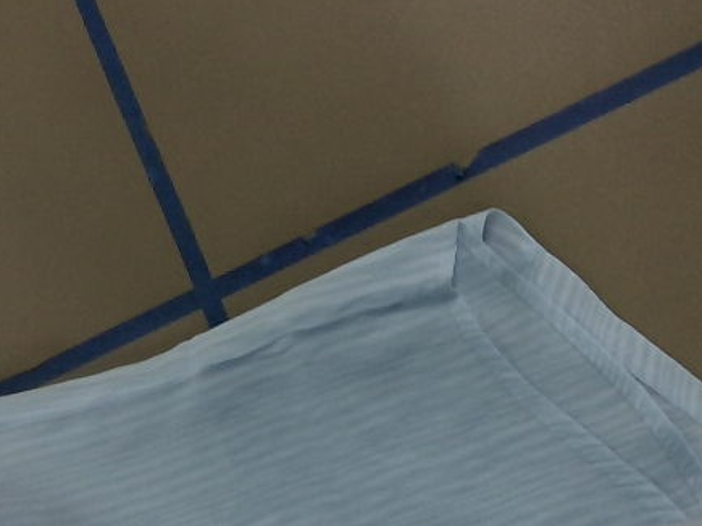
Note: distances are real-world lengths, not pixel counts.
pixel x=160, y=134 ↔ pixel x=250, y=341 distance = 10.7 cm
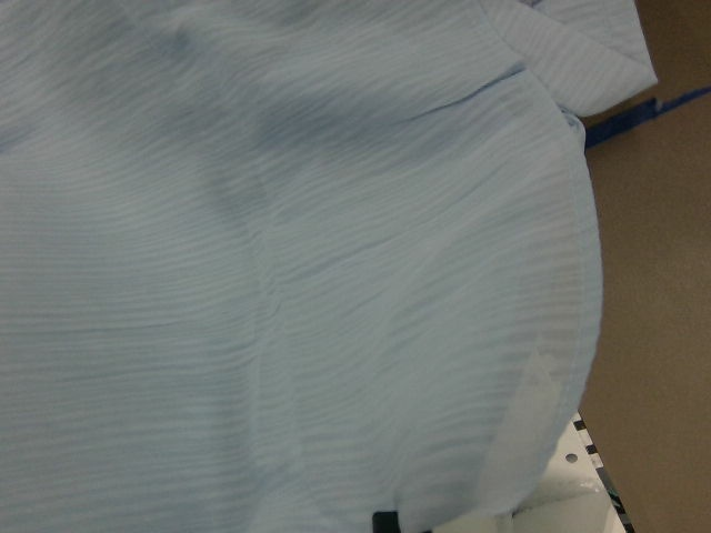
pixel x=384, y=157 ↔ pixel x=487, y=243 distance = 8.0 cm
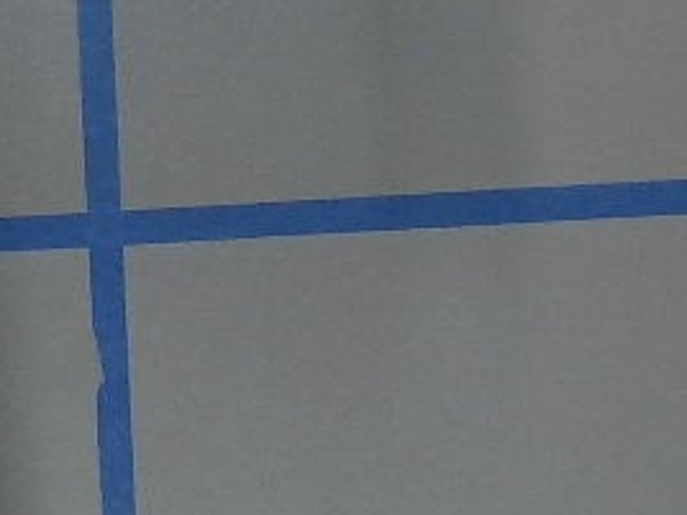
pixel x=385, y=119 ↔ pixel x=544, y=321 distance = 7.4 cm
